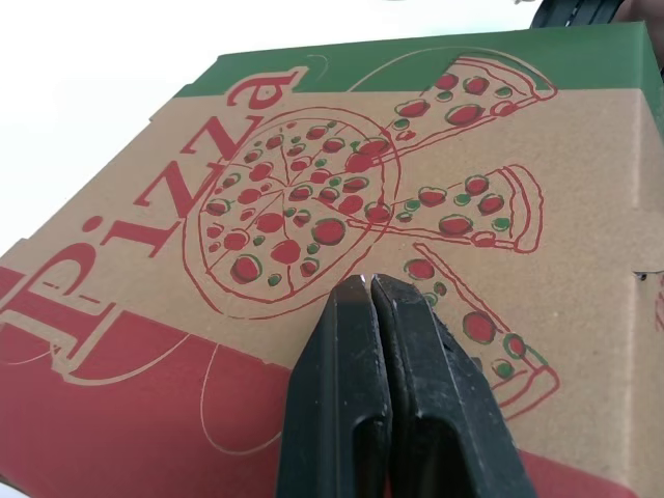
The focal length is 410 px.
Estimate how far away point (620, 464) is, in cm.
7.1
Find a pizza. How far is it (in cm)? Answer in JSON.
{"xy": [522, 378], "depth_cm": 8.3}
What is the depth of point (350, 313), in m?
0.073
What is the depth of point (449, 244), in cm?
10.9
